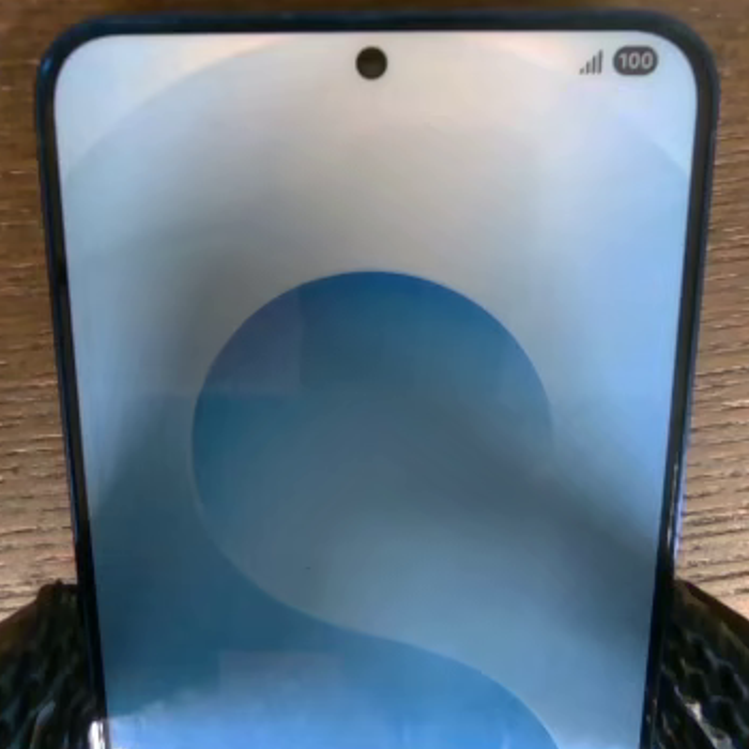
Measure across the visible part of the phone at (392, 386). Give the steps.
Physical span ≈ 7.4 cm
Edge pixels: (60, 386), (688, 386)
Span in pixels = 688 − 60 = 628 px
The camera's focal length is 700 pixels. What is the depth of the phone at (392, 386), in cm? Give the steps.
Depth = focal length × physical span ÷ span in pixels = 700 × 7.4 ÷ 628 = 8.2 cm
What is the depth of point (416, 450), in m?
0.08
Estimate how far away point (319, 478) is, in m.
0.08
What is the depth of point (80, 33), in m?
0.07
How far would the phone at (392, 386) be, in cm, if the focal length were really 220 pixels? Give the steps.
Depth = focal length × physical span ÷ span in pixels = 220 × 7.4 ÷ 628 = 2.6 cm
